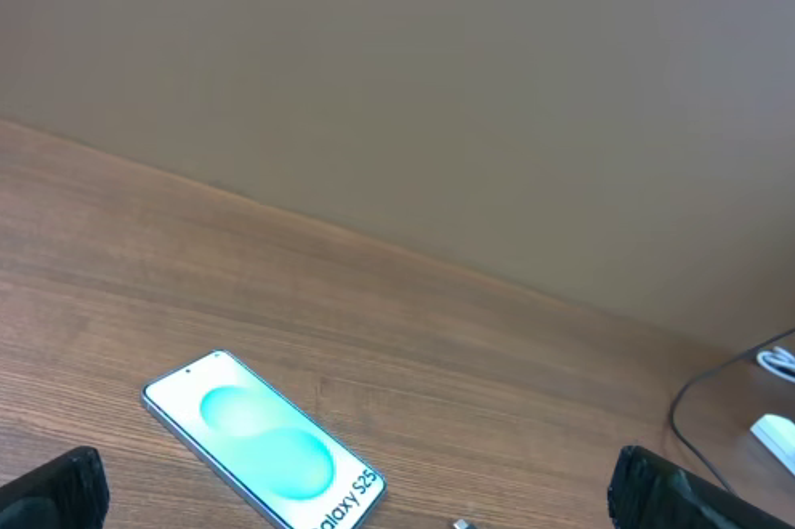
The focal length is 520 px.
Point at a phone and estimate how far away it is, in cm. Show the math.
Position in the image: (295, 473)
Endpoints: (180, 369), (357, 527)
Size in pixels = sqrt((357 - 180)^2 + (527 - 369)^2) = 237 px
Actual size: about 14.7 cm
Depth = focal length * actual size / size in pixels = 520 * 14.7 / 237 = 32.3 cm
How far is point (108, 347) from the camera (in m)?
0.334
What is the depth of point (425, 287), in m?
0.580
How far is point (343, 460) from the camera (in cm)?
32.2
